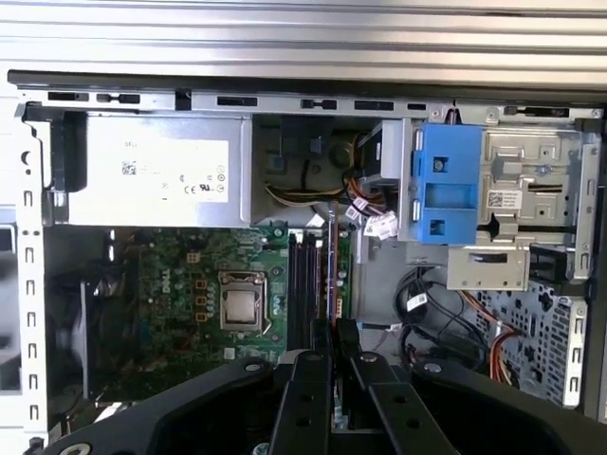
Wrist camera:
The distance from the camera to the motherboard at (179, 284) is 16.1 in.
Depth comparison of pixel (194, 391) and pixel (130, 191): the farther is pixel (130, 191).
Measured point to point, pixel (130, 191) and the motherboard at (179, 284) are 6.6 in apart.
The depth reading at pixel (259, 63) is 9.6 in.
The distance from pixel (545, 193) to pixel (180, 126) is 10.4 in.
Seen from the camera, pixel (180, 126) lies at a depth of 10.3 in.
